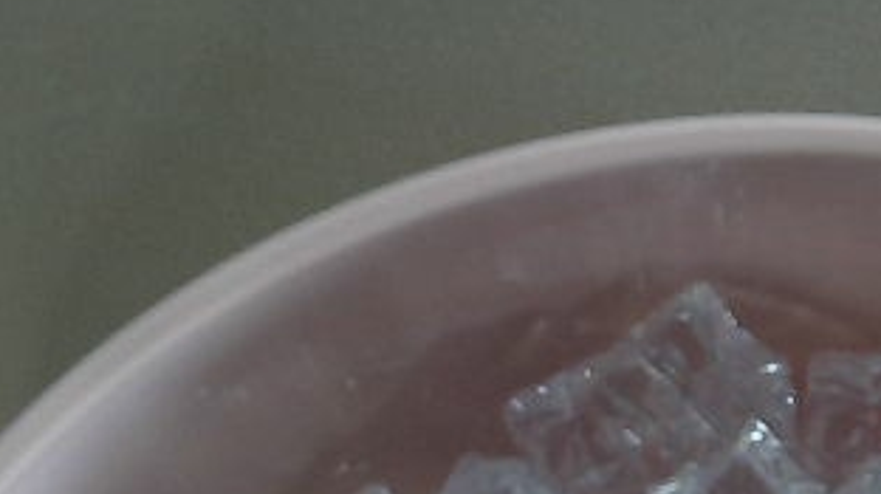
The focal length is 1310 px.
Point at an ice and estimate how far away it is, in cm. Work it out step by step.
Pixel: (873, 405)
Opposite edges: (875, 354), (875, 455)
Size in the image = 455 - 354 = 101 px
Physical size ~ 1.4 cm
Depth = focal length * physical size / size in the image = 1310 * 1.4 / 101 = 18.2 cm
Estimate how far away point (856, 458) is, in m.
0.178
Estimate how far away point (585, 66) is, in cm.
21.1
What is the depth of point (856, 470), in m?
0.178
